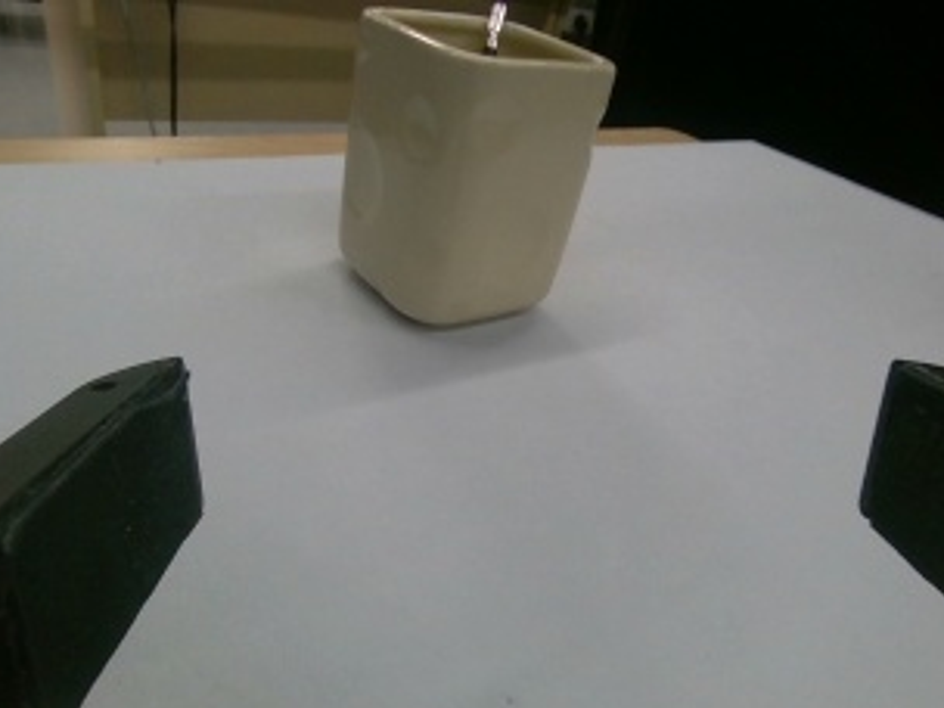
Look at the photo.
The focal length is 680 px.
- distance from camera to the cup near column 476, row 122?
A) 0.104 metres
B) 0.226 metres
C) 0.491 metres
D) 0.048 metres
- B
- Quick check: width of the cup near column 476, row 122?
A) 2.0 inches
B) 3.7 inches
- B
